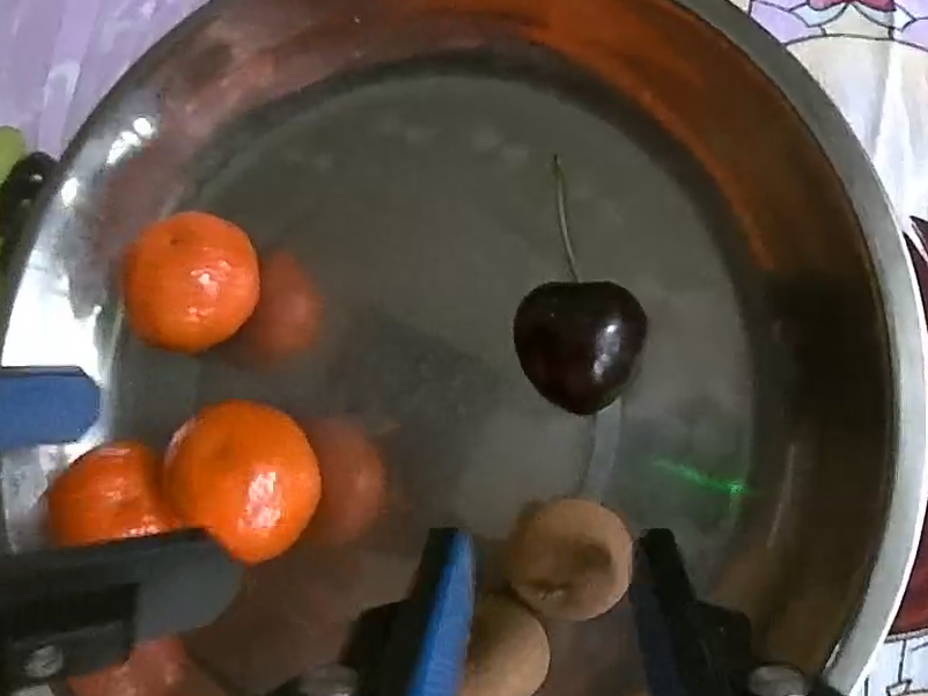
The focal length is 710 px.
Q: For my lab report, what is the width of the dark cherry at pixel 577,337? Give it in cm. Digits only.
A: 2.7
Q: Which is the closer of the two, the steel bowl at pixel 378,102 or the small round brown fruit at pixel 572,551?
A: small round brown fruit
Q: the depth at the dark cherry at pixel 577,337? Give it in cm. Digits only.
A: 14.1
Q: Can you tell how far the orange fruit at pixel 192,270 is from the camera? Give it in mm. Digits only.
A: 154
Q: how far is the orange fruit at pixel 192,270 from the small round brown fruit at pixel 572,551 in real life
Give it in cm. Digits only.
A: 10.8
